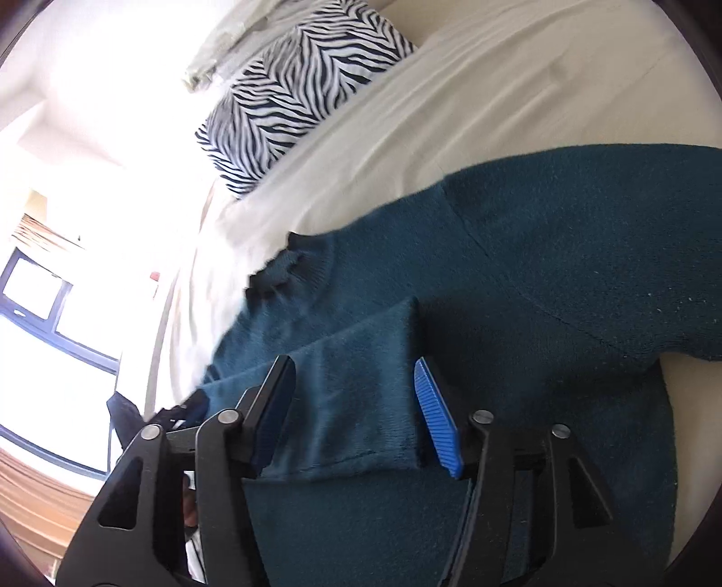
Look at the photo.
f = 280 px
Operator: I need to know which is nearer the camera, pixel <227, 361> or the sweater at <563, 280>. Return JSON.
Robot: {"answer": "sweater at <563, 280>"}
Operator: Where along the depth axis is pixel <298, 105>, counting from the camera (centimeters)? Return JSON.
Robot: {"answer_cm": 51.0}
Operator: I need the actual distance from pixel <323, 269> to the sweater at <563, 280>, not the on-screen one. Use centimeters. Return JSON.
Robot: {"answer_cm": 20.8}
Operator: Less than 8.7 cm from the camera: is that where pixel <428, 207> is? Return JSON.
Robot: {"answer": false}
